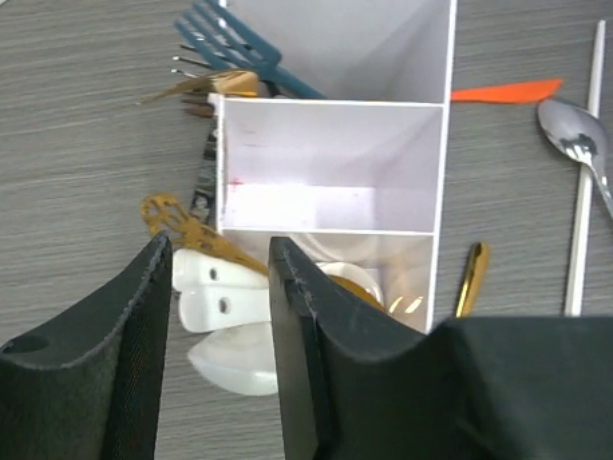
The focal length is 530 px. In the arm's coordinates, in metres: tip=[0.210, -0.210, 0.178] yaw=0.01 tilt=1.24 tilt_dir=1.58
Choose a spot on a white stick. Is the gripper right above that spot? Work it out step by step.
White stick: at (593, 99)
Spot straight below the gripper: (228, 291)
Error right in the image: about 0.236 m
Error up in the image: about 0.134 m
Image right, in the arm's axes = (cos(yaw), sin(yaw)) = (cos(0.01), sin(0.01)) = (1.000, 0.010)
Image up, in the arm's axes = (-sin(yaw), cos(yaw)) = (-0.010, 1.000)
Move = error right * image right + error up * image up = 0.236 * (1.000, 0.010) + 0.134 * (-0.010, 1.000) = (0.235, 0.136) m
Goal = tip + move = (0.210, -0.210) + (0.235, 0.136) = (0.445, -0.074) m
Length of the move = sqrt(0.235^2 + 0.136^2) = 0.272 m
Lined up (within 0.02 m)? 0.272 >= 0.02, so no
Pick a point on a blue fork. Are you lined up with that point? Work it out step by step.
Blue fork: at (233, 46)
Spot straight below the gripper: (228, 291)
Error right in the image: about 0.003 m
Error up in the image: about 0.085 m
Image right, in the arm's axes = (cos(yaw), sin(yaw)) = (cos(0.01), sin(0.01)) = (1.000, 0.010)
Image up, in the arm's axes = (-sin(yaw), cos(yaw)) = (-0.010, 1.000)
Move = error right * image right + error up * image up = 0.003 * (1.000, 0.010) + 0.085 * (-0.010, 1.000) = (0.002, 0.085) m
Goal = tip + move = (0.210, -0.210) + (0.002, 0.085) = (0.212, -0.125) m
Length of the move = sqrt(0.002^2 + 0.085^2) = 0.085 m
Lined up (within 0.02 m)? 0.085 >= 0.02, so no
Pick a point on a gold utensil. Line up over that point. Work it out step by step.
Gold utensil: at (481, 250)
Spot straight below the gripper: (228, 291)
Error right in the image: about 0.148 m
Error up in the image: about 0.037 m
Image right, in the arm's axes = (cos(yaw), sin(yaw)) = (cos(0.01), sin(0.01)) = (1.000, 0.010)
Image up, in the arm's axes = (-sin(yaw), cos(yaw)) = (-0.010, 1.000)
Move = error right * image right + error up * image up = 0.148 * (1.000, 0.010) + 0.037 * (-0.010, 1.000) = (0.148, 0.038) m
Goal = tip + move = (0.210, -0.210) + (0.148, 0.038) = (0.358, -0.172) m
Length of the move = sqrt(0.148^2 + 0.038^2) = 0.153 m
Lined up already (within 0.02 m)? 0.153 >= 0.02, so no
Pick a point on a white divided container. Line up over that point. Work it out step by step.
White divided container: at (340, 175)
Spot straight below the gripper: (228, 291)
Error right in the image: about 0.065 m
Error up in the image: about 0.077 m
Image right, in the arm's axes = (cos(yaw), sin(yaw)) = (cos(0.01), sin(0.01)) = (1.000, 0.010)
Image up, in the arm's axes = (-sin(yaw), cos(yaw)) = (-0.010, 1.000)
Move = error right * image right + error up * image up = 0.065 * (1.000, 0.010) + 0.077 * (-0.010, 1.000) = (0.064, 0.078) m
Goal = tip + move = (0.210, -0.210) + (0.064, 0.078) = (0.274, -0.132) m
Length of the move = sqrt(0.064^2 + 0.078^2) = 0.101 m
Lined up already (within 0.02 m)? 0.101 >= 0.02, so no
